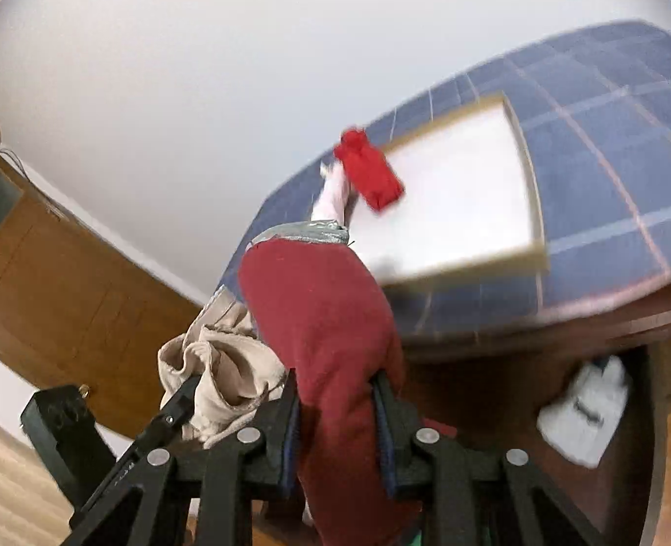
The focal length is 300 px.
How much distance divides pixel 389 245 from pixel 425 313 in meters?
0.113

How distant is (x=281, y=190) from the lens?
887 mm

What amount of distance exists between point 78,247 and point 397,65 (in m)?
1.696

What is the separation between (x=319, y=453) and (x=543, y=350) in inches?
5.85

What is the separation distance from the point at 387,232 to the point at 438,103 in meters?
0.328

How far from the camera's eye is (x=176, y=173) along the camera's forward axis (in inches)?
36.90

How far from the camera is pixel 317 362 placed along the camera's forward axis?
0.103 metres

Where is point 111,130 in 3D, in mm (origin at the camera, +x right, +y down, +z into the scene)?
(-803, -539, 789)

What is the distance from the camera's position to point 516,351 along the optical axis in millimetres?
166

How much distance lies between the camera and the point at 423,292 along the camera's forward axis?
23.8 centimetres

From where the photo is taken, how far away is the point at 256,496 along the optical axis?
60mm

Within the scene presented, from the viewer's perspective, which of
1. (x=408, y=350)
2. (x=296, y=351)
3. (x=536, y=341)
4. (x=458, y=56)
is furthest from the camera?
(x=458, y=56)

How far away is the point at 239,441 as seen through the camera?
0.228 feet

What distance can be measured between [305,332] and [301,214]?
0.562 metres

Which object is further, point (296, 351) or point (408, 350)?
point (408, 350)

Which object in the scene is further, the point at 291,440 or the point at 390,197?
the point at 390,197

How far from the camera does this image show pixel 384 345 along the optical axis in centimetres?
11.3

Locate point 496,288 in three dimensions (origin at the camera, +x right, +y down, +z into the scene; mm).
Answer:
(111, 9, 190)

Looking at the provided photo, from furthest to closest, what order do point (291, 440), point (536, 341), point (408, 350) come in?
point (408, 350) > point (536, 341) > point (291, 440)

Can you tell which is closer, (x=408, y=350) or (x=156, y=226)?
(x=408, y=350)

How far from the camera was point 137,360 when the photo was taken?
135.3 centimetres

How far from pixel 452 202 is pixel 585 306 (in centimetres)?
17.8

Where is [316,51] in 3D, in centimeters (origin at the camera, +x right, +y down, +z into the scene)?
(-4.0, -49.2, 54.0)
